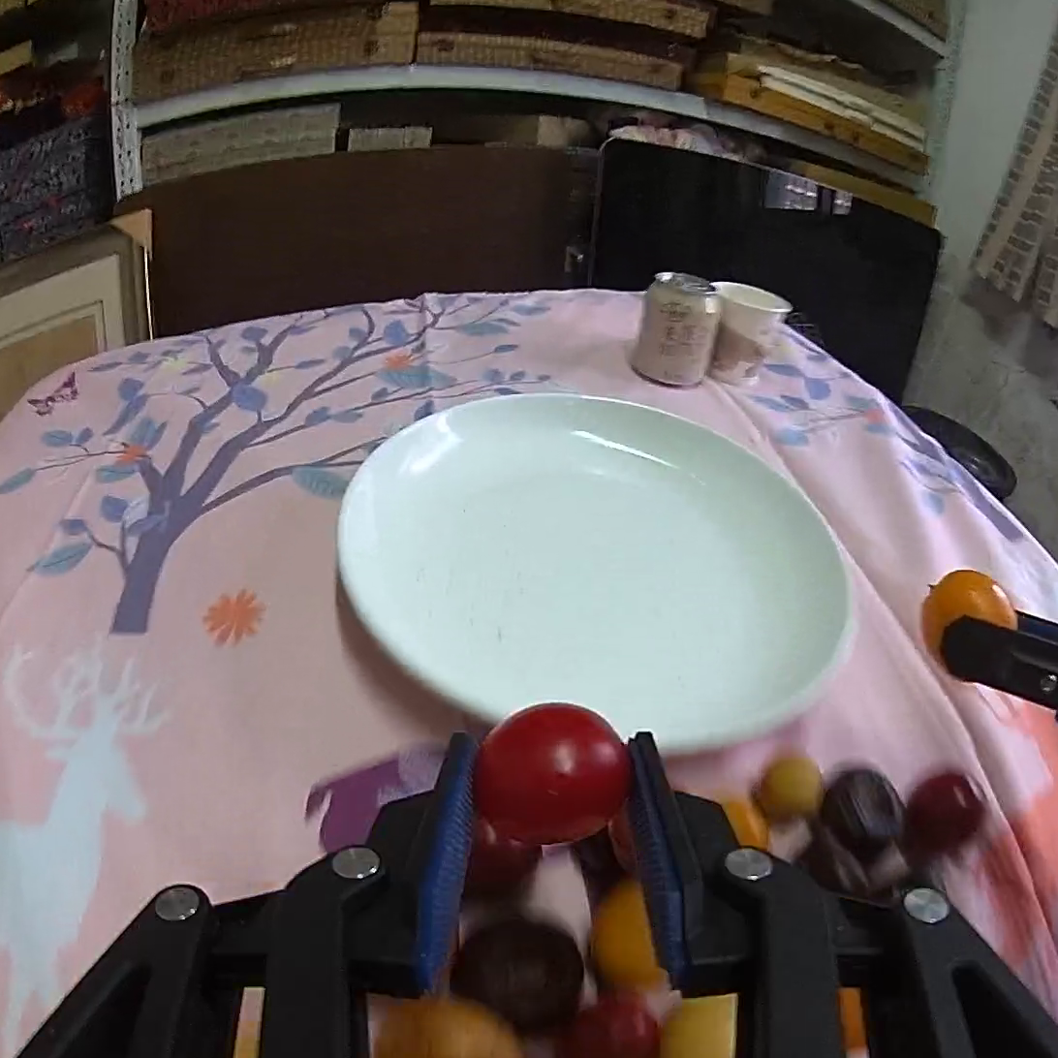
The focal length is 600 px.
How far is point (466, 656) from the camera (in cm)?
25.0
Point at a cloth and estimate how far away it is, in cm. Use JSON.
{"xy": [119, 677], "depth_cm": 22.6}
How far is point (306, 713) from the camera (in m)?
0.232
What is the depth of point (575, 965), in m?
0.163
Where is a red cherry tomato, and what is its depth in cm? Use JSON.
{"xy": [549, 778], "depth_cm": 10.4}
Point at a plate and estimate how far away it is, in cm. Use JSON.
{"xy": [604, 555], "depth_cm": 31.0}
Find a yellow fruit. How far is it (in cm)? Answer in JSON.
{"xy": [619, 926], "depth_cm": 16.5}
